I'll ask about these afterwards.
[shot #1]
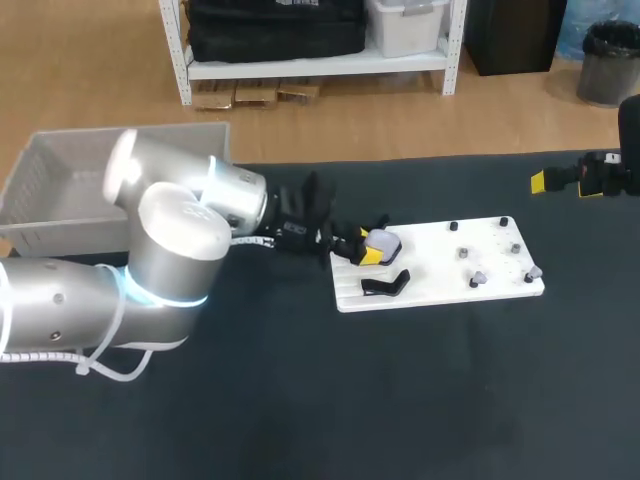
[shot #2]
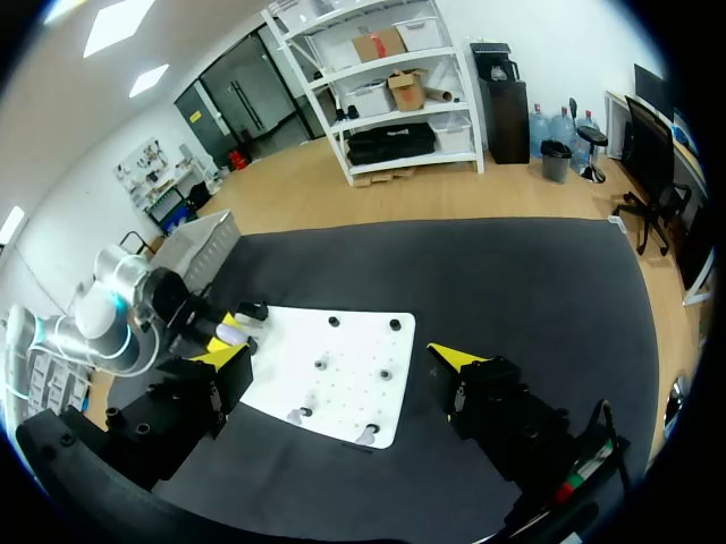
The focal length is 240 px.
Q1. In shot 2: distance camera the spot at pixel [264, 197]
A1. 2.63m

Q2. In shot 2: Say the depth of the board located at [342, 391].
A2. 0.24m

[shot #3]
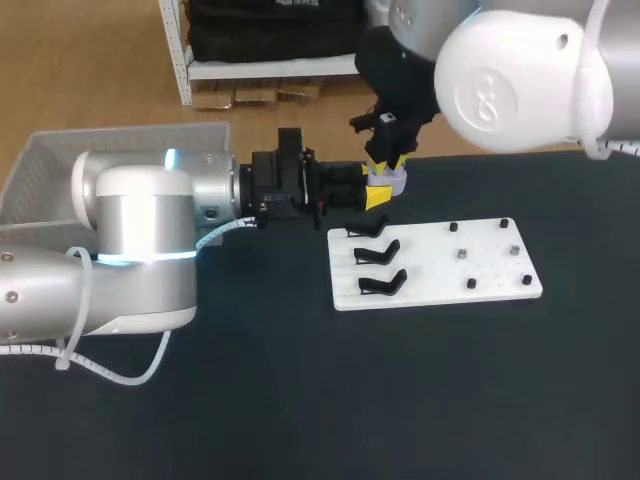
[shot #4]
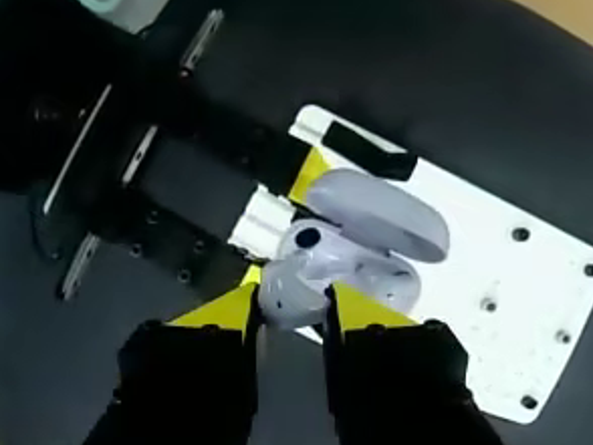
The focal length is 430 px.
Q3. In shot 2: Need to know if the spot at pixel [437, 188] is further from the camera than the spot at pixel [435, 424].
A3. yes

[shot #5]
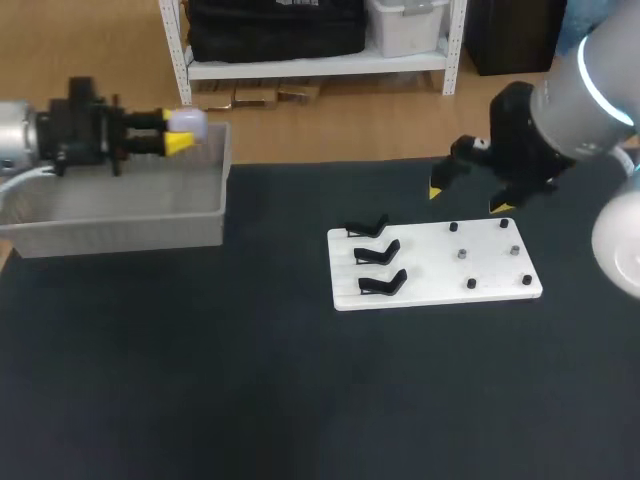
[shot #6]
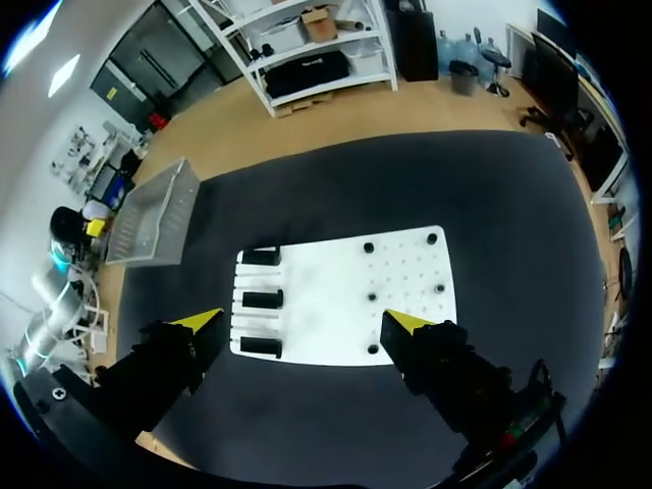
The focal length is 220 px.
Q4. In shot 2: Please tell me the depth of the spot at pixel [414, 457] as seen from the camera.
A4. 0.17m

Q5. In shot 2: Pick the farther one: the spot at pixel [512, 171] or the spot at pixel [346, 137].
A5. the spot at pixel [346, 137]

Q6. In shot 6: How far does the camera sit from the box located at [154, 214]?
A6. 0.52m

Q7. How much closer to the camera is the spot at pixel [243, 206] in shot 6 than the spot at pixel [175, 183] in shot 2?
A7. 2.75m

